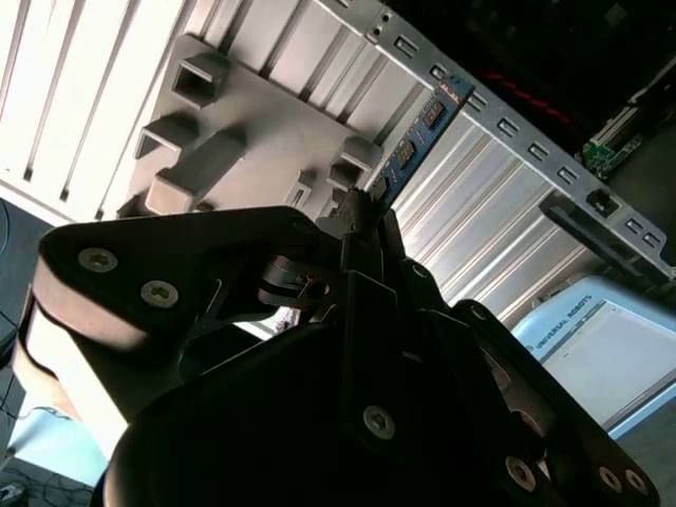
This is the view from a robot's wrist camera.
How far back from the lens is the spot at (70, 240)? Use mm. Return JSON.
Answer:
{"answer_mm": 78}
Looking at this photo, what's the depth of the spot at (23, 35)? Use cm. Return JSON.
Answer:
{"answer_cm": 36.7}
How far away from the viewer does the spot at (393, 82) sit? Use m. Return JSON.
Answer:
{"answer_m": 0.365}
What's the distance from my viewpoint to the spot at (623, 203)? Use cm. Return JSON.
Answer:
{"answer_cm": 23.0}
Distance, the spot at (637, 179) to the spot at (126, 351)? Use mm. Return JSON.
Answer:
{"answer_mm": 412}
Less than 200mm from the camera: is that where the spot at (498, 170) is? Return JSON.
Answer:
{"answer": false}
